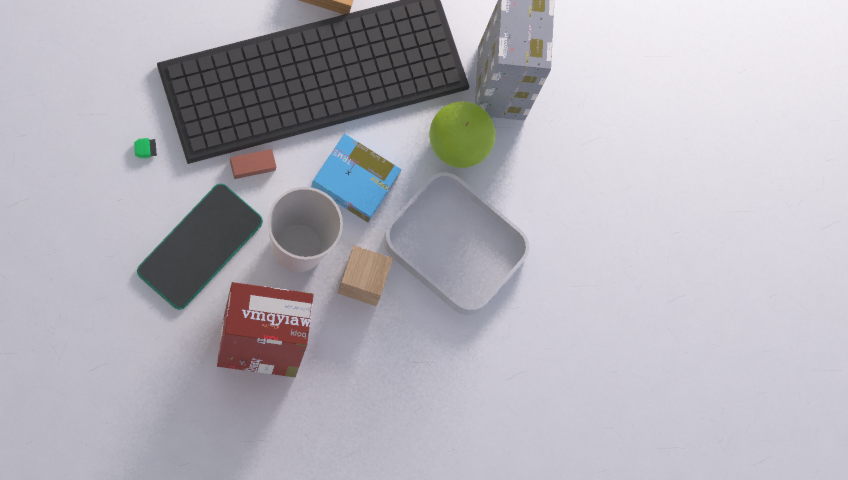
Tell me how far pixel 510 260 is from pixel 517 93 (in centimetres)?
20.3

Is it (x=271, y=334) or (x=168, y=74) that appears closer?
(x=271, y=334)

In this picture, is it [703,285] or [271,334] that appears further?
[703,285]

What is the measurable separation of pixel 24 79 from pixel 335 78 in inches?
14.72

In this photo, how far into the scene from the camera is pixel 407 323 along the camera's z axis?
333.4cm

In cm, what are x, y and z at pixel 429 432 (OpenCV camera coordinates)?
(0.6, 22.7, 330.0)

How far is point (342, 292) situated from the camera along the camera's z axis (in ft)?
10.898

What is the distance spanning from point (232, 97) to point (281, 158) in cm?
9.4

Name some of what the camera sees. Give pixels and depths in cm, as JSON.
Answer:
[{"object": "tray", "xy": [456, 243], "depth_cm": 336.5}]

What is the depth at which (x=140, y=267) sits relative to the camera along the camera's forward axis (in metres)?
3.302

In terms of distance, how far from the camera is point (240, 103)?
3.365 metres

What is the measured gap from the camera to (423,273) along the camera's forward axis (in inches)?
131.00

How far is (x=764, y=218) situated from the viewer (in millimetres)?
3428

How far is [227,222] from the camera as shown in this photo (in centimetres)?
333.1

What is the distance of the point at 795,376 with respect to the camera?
3.377 metres

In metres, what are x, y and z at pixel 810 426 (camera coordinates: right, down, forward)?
(0.465, 0.224, 3.362)

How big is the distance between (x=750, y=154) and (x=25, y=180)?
88.6cm
